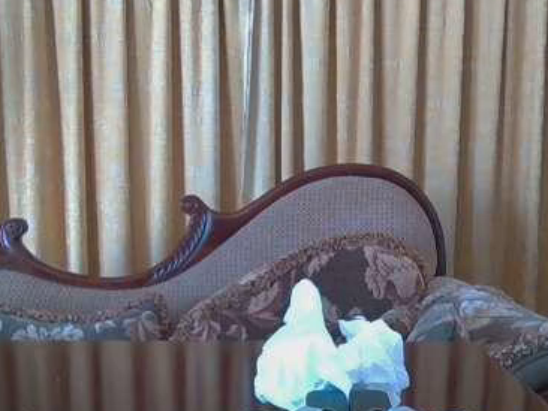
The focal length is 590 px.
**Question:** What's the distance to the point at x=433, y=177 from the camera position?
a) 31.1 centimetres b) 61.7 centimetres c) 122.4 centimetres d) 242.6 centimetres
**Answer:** d

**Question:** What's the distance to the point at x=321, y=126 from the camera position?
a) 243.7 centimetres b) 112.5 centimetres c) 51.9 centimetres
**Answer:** a

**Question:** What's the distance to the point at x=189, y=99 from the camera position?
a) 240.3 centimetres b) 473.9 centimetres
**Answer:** a

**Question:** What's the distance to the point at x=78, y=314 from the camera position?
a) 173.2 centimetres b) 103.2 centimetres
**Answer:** a

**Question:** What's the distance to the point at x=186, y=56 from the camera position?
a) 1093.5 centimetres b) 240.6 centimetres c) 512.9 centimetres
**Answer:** b

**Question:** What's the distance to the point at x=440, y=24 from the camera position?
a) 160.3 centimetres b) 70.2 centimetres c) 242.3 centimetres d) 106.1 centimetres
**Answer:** c

